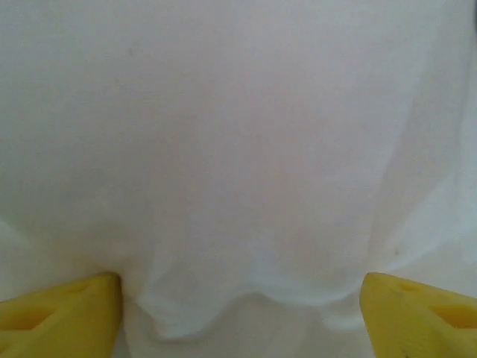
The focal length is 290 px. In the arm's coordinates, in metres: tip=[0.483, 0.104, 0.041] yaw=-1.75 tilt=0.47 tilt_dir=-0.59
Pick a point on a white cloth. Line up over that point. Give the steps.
White cloth: at (238, 149)
Going straight down, the gripper lands at: (233, 268)
Error right in the picture ≈ 0.003 m
Error up in the picture ≈ 0.045 m
Picture right, in the arm's axes = (cos(yaw), sin(yaw)) = (cos(-1.75), sin(-1.75)) = (-0.178, -0.984)
Picture up, in the arm's axes = (-sin(yaw), cos(yaw)) = (0.984, -0.178)
Move = error right * picture right + error up * picture up = 0.003 * (-0.178, -0.984) + 0.045 * (0.984, -0.178) = (0.044, -0.011) m
Target = tip + move = (0.483, 0.104) + (0.044, -0.011) = (0.527, 0.093) m
Distance to move = sqrt(0.044^2 + (-0.011)^2) = 0.045 m
Lined up before moving (within 0.02 m)? 0.045 >= 0.02, so no
